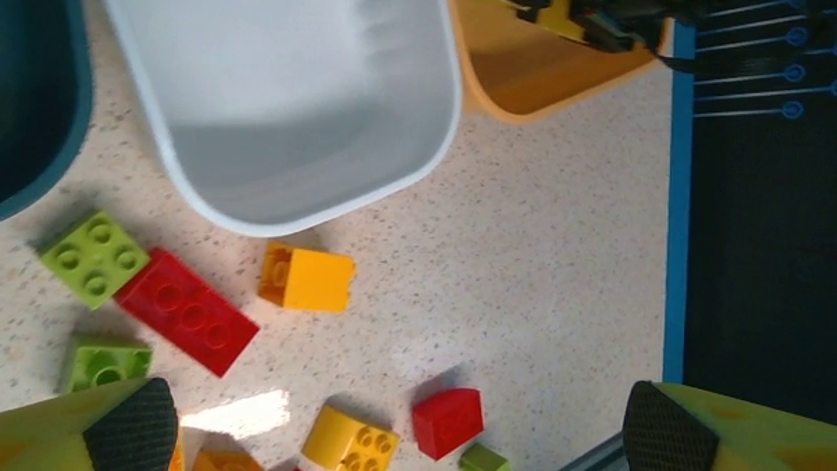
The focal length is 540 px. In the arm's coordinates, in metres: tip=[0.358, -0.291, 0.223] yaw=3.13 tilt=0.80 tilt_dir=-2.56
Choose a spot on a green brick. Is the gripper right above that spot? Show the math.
Green brick: pixel (96, 257)
Spot straight below the gripper: (127, 266)
Gap right in the image ≈ -0.012 m
Gap up in the image ≈ 0.005 m
Image right, in the arm's axes = (cos(yaw), sin(yaw)) = (cos(3.13), sin(3.13)) = (-1.000, 0.012)
Image up, in the arm's axes = (-sin(yaw), cos(yaw)) = (-0.012, -1.000)
Move = gap right · image right + gap up · image up = -0.012 · (-1.000, 0.012) + 0.005 · (-0.012, -1.000) = (0.012, -0.005) m
New position = tip + move = (0.358, -0.291) + (0.012, -0.005) = (0.370, -0.296) m
Length of the move = √(0.012² + (-0.005)²) = 0.013 m
Lined up (within 0.02 m)? 0.013 < 0.02, so yes
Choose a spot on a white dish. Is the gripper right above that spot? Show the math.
White dish: pixel (278, 4)
Spot straight below the gripper: (127, 266)
Gap right in the image ≈ 0.082 m
Gap up in the image ≈ 0.133 m
Image right, in the arm's axes = (cos(yaw), sin(yaw)) = (cos(3.13), sin(3.13)) = (-1.000, 0.012)
Image up, in the arm's axes = (-sin(yaw), cos(yaw)) = (-0.012, -1.000)
Move = gap right · image right + gap up · image up = 0.082 · (-1.000, 0.012) + 0.133 · (-0.012, -1.000) = (-0.084, -0.132) m
New position = tip + move = (0.358, -0.291) + (-0.084, -0.132) = (0.274, -0.423) m
Length of the move = √((-0.084)² + (-0.132)²) = 0.156 m
Lined up (within 0.02 m)? 0.156 ≥ 0.02, so no
